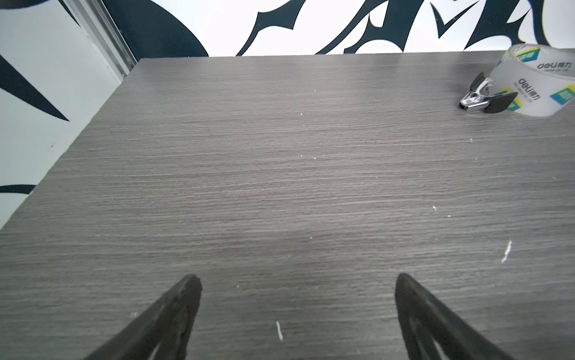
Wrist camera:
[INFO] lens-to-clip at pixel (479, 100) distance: 26.0cm
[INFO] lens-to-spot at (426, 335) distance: 7.8cm
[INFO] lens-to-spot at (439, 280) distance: 14.8cm
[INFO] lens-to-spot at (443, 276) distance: 15.0cm
